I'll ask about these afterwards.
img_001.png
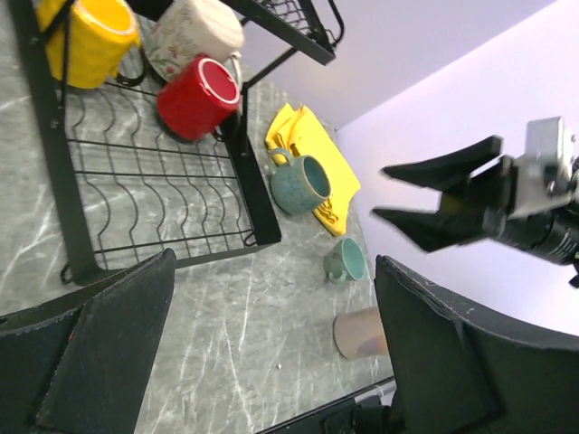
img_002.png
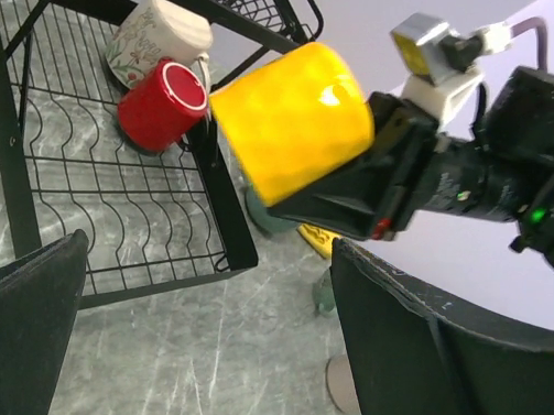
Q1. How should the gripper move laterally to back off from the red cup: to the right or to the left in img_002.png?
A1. right

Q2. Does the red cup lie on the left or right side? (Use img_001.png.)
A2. left

